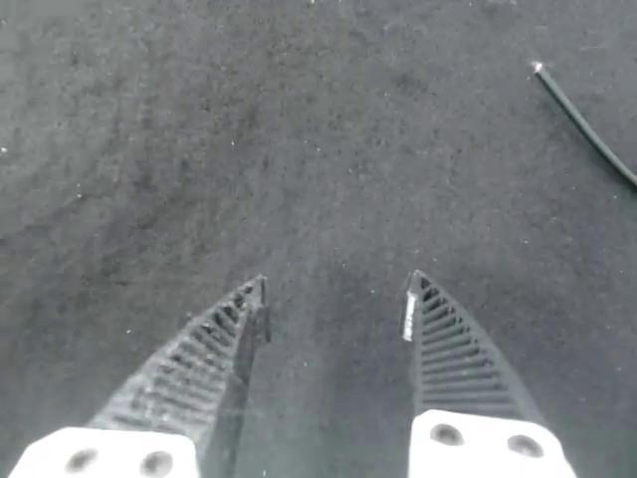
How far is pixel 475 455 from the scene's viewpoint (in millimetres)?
73

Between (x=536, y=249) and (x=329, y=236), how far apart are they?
2.90 inches

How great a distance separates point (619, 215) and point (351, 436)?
124 millimetres

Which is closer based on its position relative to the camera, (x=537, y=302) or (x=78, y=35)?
(x=537, y=302)

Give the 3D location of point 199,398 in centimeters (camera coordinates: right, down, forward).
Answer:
(-2.2, 3.2, 8.7)

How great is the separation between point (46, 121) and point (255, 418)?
13.3 cm

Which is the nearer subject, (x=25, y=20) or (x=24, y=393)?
(x=24, y=393)

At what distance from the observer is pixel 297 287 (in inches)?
6.21

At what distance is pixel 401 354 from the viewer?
153 millimetres

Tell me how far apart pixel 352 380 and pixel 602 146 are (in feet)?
0.407

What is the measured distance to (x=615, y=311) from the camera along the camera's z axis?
0.515ft

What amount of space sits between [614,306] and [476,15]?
0.121 meters

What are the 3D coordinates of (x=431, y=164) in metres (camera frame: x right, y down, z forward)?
(0.044, -0.025, 0.168)

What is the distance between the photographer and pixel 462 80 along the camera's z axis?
17.5cm

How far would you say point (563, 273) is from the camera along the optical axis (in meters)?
0.160

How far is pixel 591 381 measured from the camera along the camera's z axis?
5.96 inches

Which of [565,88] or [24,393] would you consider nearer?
[24,393]

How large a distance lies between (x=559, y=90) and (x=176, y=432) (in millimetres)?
177

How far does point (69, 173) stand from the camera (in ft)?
0.548

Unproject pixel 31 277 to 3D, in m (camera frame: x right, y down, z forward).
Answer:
(-0.098, 0.016, 0.159)

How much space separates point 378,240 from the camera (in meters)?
0.162
